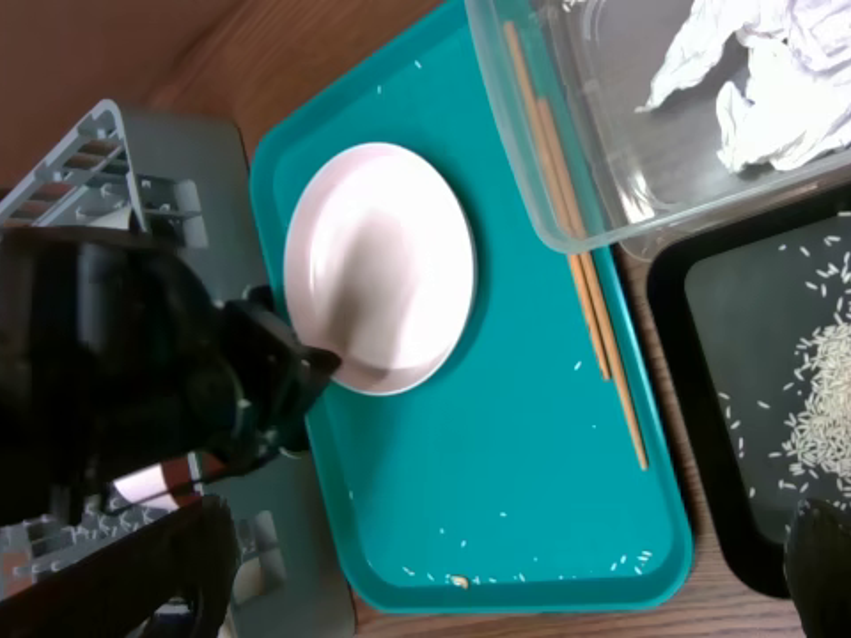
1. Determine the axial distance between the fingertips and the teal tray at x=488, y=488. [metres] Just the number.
0.255
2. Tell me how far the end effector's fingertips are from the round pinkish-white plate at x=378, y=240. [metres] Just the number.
0.381
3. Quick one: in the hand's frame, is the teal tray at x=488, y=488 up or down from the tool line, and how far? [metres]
down 0.214
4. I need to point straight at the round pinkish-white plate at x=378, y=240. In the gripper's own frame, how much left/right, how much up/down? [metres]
left 0.105; down 0.061
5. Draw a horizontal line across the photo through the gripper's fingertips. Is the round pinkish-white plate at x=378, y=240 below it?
no
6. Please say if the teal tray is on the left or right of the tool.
left
